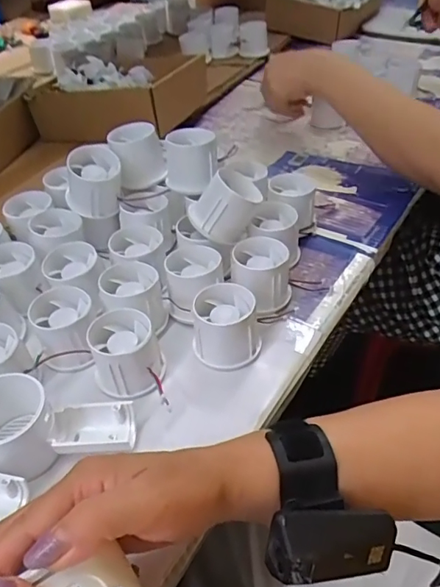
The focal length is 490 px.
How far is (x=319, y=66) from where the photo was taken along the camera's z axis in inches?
23.22

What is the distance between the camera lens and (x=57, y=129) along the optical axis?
28.67 inches

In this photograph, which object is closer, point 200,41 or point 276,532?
point 276,532

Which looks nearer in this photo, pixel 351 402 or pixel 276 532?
pixel 276 532

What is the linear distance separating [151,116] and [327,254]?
31.5 centimetres

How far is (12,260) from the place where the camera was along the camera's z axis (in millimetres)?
478

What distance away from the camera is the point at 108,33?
1002mm

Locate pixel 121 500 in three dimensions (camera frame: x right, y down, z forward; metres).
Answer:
(-0.045, 0.095, 0.224)

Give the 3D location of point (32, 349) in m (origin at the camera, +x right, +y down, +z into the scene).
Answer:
(-0.160, 0.048, 0.422)

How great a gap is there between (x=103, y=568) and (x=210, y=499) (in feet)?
0.198

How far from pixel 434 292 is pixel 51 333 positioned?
0.553 metres

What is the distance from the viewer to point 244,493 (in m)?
0.273

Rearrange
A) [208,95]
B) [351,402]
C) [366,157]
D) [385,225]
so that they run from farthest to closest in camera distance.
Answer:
[351,402]
[208,95]
[366,157]
[385,225]

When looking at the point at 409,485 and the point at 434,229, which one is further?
the point at 434,229

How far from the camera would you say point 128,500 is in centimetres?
22.4

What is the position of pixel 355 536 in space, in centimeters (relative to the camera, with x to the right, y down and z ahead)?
(7.2, 12.9, 25.7)

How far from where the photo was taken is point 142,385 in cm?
39.2

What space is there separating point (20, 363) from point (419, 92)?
28.92 inches

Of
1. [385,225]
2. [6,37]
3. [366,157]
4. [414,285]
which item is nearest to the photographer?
[385,225]

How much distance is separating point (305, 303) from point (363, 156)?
0.306m

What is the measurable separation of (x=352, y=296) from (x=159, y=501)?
30.5cm

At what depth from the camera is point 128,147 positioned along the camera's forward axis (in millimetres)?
502

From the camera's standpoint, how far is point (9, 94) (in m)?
0.751
